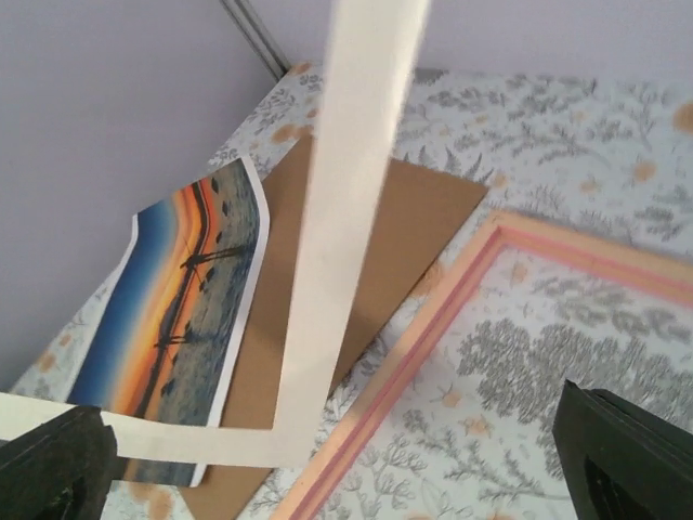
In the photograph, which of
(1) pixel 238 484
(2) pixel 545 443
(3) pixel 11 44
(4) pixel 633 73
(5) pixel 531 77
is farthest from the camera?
(3) pixel 11 44

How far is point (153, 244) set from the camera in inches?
27.28

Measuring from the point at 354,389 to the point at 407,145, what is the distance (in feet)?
0.958

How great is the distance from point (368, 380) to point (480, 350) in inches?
3.61

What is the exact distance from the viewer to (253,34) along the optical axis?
30.78 inches

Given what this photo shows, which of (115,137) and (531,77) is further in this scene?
(115,137)

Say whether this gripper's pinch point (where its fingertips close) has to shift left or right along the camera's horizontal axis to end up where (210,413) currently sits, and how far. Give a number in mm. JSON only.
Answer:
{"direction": "left", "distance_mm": 132}

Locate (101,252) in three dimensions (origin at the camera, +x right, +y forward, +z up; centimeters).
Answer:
(-40.3, 74.2, 1.1)

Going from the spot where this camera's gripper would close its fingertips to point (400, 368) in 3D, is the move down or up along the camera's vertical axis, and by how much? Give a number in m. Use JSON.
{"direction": "down", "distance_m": 0.053}

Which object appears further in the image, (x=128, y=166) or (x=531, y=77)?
(x=128, y=166)

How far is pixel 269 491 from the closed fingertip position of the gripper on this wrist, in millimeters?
336

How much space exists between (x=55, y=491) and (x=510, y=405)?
31.9 centimetres

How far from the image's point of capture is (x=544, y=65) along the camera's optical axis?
49.5 cm

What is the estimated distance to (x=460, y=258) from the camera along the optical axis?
15.93 inches

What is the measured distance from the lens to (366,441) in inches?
14.58

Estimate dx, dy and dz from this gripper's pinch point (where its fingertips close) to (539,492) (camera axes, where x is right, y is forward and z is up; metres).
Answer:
(0.126, 0.206, -0.114)

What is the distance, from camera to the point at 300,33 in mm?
732

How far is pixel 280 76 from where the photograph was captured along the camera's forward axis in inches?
33.04

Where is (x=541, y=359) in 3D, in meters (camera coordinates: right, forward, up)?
(0.143, 0.346, -0.073)

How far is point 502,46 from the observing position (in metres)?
0.508

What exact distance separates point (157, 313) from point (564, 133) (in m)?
0.509

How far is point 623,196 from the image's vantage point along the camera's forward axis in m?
0.387

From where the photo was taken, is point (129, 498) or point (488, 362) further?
point (129, 498)

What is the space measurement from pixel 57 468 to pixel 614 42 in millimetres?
511

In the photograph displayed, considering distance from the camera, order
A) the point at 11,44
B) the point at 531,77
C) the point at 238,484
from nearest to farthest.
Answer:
the point at 238,484
the point at 531,77
the point at 11,44

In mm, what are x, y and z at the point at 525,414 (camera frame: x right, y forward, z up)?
(126, 331, -109)

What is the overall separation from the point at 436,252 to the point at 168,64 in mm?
547
